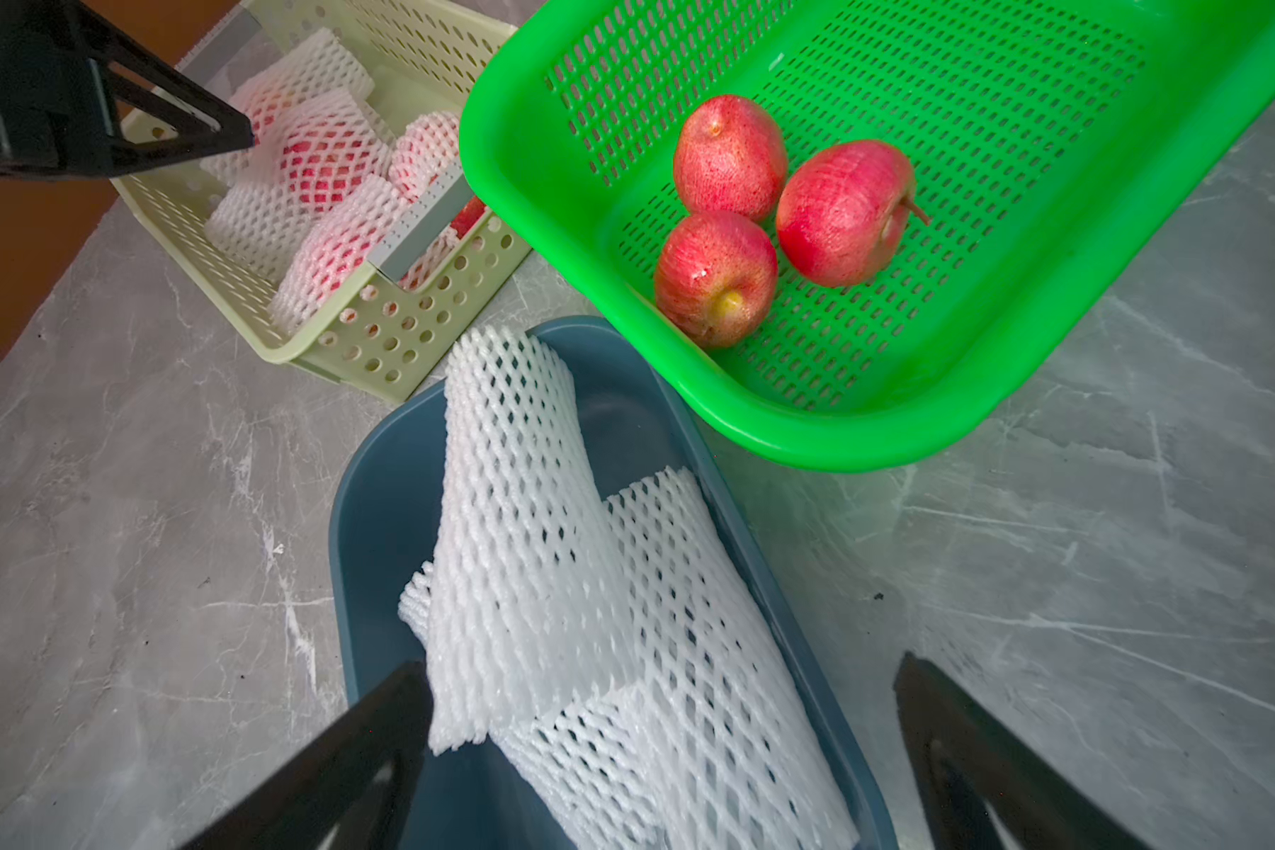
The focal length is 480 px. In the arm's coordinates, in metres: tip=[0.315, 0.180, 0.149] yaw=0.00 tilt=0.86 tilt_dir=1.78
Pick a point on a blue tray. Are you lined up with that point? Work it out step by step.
Blue tray: pixel (479, 807)
Spot straight below the gripper: (722, 655)
Error right in the image ≈ -0.113 m
Error up in the image ≈ -0.061 m
Image right, in the arm's axes = (cos(yaw), sin(yaw)) = (cos(0.00), sin(0.00)) = (1.000, 0.000)
Image up, in the arm's axes = (-sin(yaw), cos(yaw)) = (0.000, 1.000)
Move = error right * image right + error up * image up = -0.113 * (1.000, 0.000) + (-0.061) * (0.000, 1.000) = (-0.113, -0.061) m
Target = tip + move = (0.315, 0.180) + (-0.113, -0.061) = (0.202, 0.119) m
Distance to move = sqrt((-0.113)^2 + (-0.061)^2) = 0.128 m
Lined up (within 0.02 m)? 0.128 >= 0.02, so no
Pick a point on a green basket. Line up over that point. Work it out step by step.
Green basket: pixel (1064, 113)
Spot straight below the gripper: (722, 655)
Error right in the image ≈ 0.190 m
Error up in the image ≈ 0.254 m
Image right, in the arm's axes = (cos(yaw), sin(yaw)) = (cos(0.00), sin(0.00)) = (1.000, 0.000)
Image up, in the arm's axes = (-sin(yaw), cos(yaw)) = (0.000, 1.000)
Move = error right * image right + error up * image up = 0.190 * (1.000, 0.000) + 0.254 * (0.000, 1.000) = (0.190, 0.254) m
Target = tip + move = (0.315, 0.180) + (0.190, 0.254) = (0.505, 0.434) m
Distance to move = sqrt(0.190^2 + 0.254^2) = 0.317 m
Lined up already (within 0.02 m)? 0.317 >= 0.02, so no
